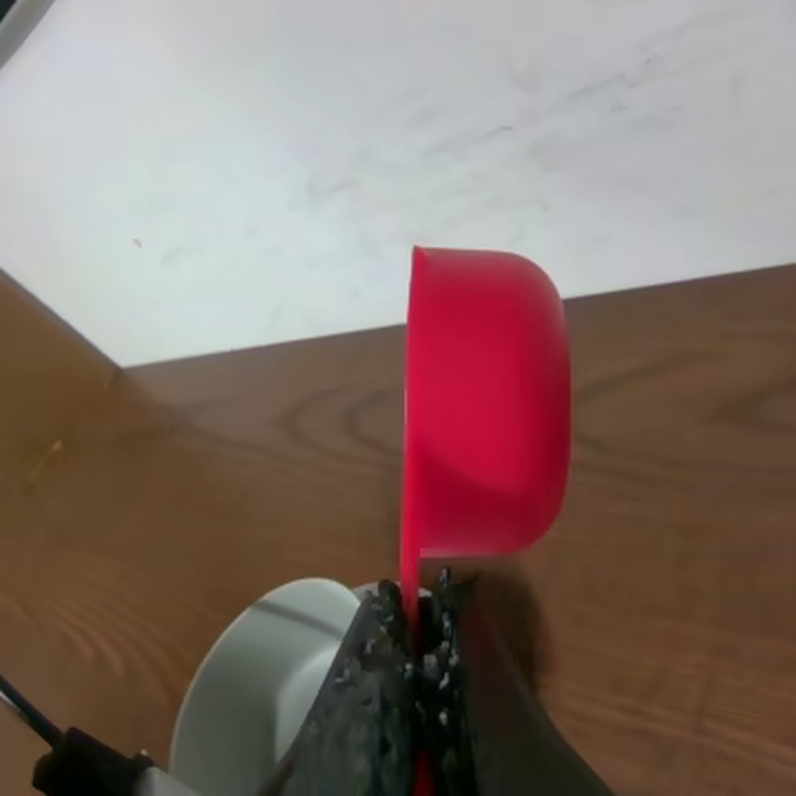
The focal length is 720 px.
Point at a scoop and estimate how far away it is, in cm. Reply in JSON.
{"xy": [487, 341], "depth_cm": 9.2}
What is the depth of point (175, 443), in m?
0.765
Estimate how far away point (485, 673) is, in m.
0.071
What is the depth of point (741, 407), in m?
0.370
